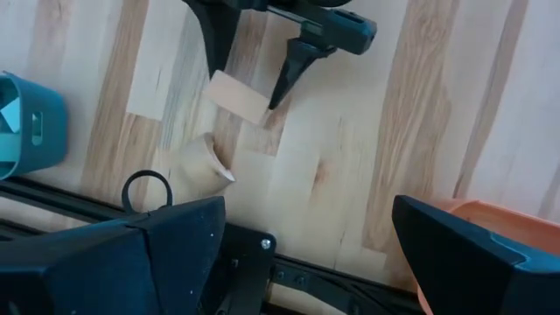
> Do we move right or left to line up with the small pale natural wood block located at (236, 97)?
left
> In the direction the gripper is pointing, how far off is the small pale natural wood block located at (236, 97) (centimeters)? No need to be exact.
19
